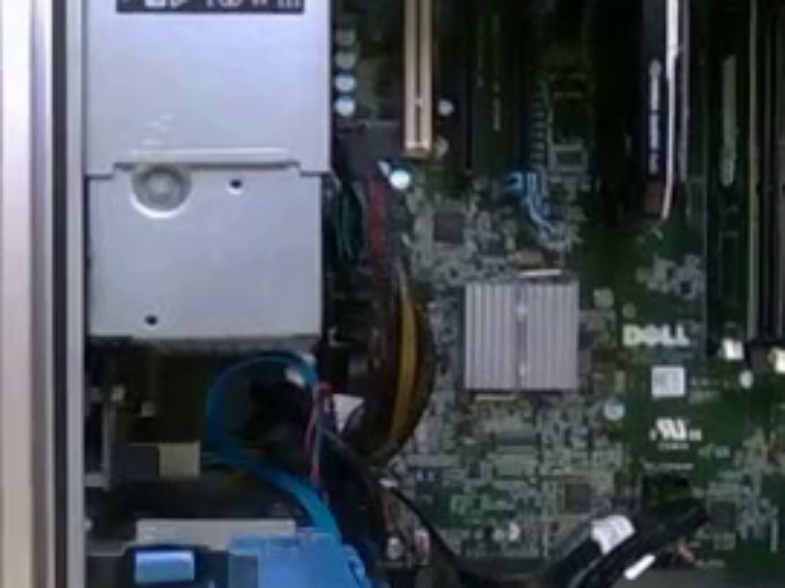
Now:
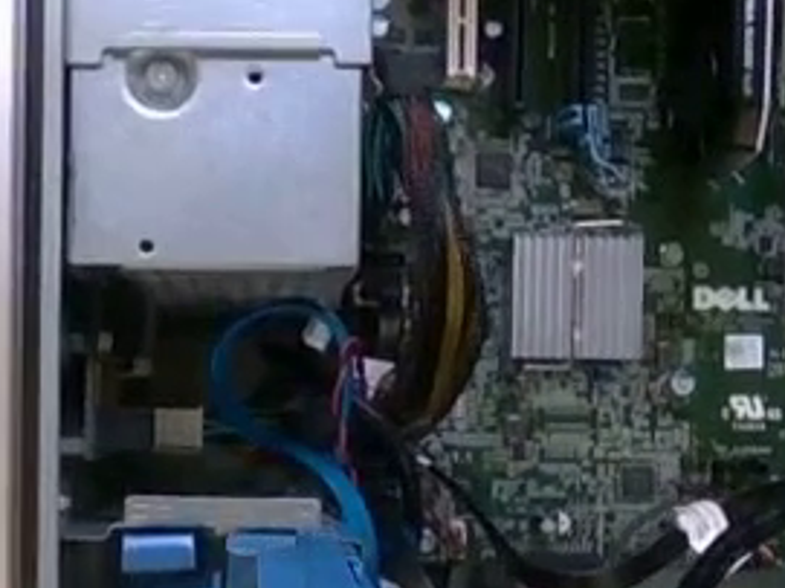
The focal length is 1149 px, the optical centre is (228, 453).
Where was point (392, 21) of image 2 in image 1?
[358, 101]
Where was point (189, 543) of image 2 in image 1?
[189, 558]
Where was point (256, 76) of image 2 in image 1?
[237, 184]
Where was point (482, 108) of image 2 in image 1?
[438, 173]
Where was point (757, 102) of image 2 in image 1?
[662, 177]
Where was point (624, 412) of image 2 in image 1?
[564, 435]
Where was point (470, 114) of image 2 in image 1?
[428, 179]
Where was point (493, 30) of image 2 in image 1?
[445, 108]
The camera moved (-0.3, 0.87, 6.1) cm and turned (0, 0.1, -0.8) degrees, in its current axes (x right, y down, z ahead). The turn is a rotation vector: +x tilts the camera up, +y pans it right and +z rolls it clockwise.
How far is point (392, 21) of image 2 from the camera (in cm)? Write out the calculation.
In image 1: (358, 101)
Lens distortion: small
Without the rotation = (358, 101) rotated by (0, -0.1, 0.8) degrees = (361, 103)
Shift in y = 103 - 21 = 82 px
Pixels from centre = 103 - 453 = -350 px
Depth = (focal length * move down - pixels from centre * move ahead) / shift = (1149 * 0.87 - (-350) * 6.1) / 82 = (999.63 - (-2135)) / 82 = 3134.63 / 82 = 38.2 cm
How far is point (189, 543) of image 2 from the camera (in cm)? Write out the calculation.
In image 1: (189, 558)
Lens distortion: small
Without the rotation = (189, 558) rotated by (0, -0.1, 0.8) degrees = (186, 557)
Shift in y = 557 - 543 = 14 px
Pixels from centre = 557 - 453 = 104 px
Depth = (focal length * move down - pixels from centre * move ahead) / shift = (1149 * 0.87 - 104 * 6.1) / 14 = (999.63 - 634.4) / 14 = 365.23 / 14 = 26.1 cm
